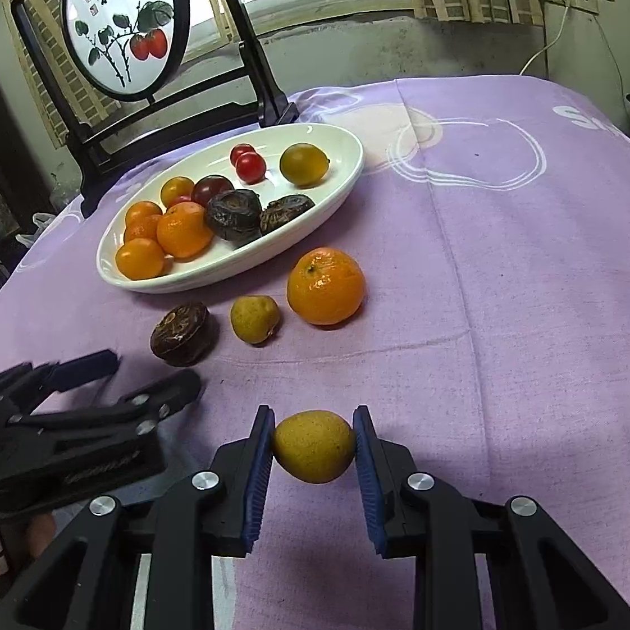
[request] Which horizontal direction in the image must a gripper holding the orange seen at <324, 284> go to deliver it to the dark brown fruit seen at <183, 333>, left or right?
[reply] left
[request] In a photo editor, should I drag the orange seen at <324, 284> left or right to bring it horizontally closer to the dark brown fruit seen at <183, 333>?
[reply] left
